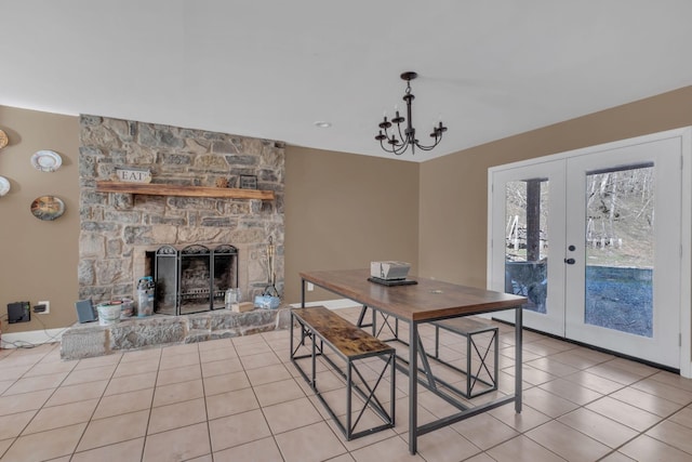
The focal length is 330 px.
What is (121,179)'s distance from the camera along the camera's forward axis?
11.4 feet

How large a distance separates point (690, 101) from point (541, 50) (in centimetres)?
160

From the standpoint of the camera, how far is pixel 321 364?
114 inches

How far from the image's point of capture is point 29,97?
9.78 feet

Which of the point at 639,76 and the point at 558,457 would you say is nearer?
the point at 558,457

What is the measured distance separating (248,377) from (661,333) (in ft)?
11.6

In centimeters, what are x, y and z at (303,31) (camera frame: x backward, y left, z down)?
(-199, 26, -121)

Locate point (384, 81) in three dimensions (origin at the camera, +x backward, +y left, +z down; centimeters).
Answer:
(-261, -31, -119)

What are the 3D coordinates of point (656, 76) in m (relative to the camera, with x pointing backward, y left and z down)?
(-2.51, -2.38, -1.18)

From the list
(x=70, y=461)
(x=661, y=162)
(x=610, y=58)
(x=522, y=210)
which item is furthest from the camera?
(x=522, y=210)

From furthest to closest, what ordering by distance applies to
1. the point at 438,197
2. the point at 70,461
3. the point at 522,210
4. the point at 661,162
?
1. the point at 438,197
2. the point at 522,210
3. the point at 661,162
4. the point at 70,461

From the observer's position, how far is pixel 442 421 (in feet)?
6.19

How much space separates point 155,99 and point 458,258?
4.14 meters

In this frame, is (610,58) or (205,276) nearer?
(610,58)

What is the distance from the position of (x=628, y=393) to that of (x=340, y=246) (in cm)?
342

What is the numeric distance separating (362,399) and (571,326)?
255cm

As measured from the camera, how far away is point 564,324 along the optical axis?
11.5ft

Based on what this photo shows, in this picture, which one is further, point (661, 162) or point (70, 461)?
point (661, 162)

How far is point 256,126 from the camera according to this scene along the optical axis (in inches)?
147

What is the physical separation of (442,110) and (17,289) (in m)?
4.55

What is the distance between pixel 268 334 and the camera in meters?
3.71

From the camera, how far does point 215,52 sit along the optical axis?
2219 millimetres

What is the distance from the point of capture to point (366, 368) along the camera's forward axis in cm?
280
